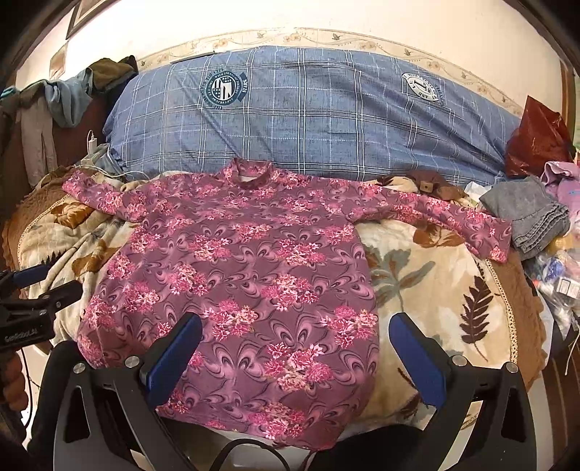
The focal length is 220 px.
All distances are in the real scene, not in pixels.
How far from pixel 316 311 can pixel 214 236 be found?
212mm

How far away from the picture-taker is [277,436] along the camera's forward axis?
0.17 m

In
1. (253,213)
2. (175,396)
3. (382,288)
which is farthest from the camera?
(253,213)

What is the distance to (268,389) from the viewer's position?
0.20 meters

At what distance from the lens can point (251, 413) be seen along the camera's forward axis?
183 millimetres

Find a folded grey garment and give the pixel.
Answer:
[526, 214]

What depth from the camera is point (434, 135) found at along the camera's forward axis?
47.1 centimetres

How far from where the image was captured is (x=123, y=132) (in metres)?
0.48

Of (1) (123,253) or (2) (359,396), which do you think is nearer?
(2) (359,396)

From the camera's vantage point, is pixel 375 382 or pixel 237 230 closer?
pixel 375 382

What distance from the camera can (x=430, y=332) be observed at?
240 millimetres

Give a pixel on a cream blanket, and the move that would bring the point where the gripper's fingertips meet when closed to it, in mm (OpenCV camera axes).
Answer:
(428, 283), offset (203, 19, 159)

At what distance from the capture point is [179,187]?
1.586 feet

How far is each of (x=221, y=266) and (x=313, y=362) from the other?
185mm

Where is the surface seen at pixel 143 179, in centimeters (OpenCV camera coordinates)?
(-45.1, -20.1, 53.1)

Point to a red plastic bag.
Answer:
(537, 138)

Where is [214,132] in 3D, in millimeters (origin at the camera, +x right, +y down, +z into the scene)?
(-214, -306, 509)

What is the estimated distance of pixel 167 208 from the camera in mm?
409

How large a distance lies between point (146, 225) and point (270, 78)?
45.7 centimetres

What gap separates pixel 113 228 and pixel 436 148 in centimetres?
85.2
